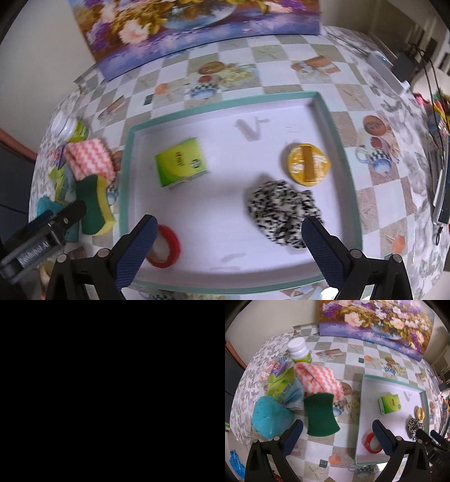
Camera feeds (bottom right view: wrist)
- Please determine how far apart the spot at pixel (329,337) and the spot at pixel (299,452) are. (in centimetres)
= 45.4
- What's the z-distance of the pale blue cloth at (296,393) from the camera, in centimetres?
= 18.6
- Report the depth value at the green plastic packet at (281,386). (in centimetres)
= 20.7
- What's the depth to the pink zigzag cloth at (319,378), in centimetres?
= 19.5
